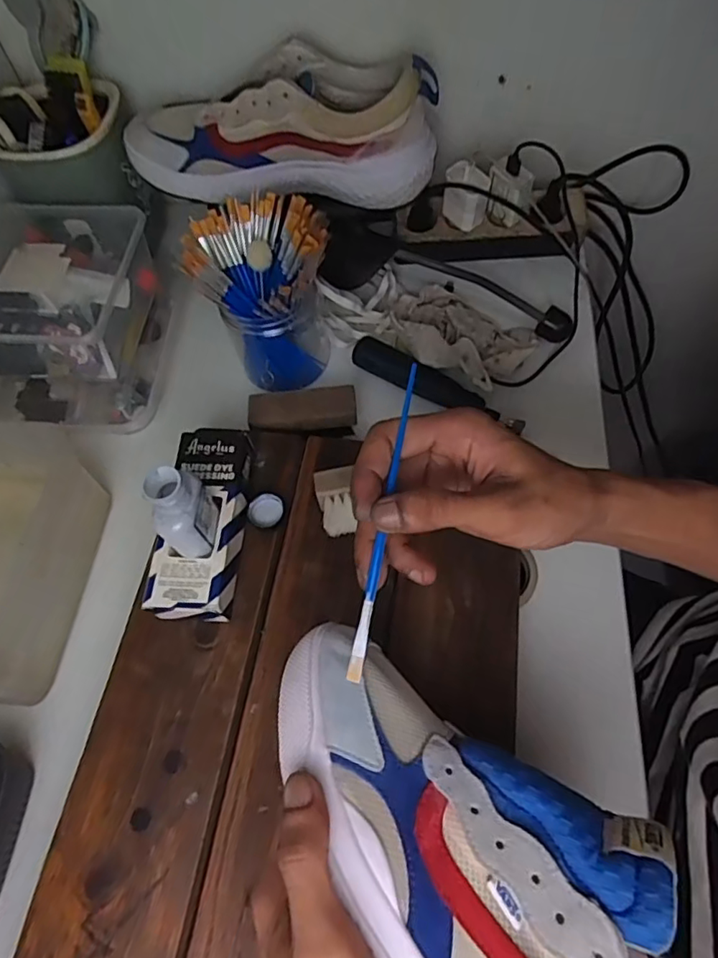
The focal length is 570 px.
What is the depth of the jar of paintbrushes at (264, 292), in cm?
51.3
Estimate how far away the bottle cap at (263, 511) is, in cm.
45.0
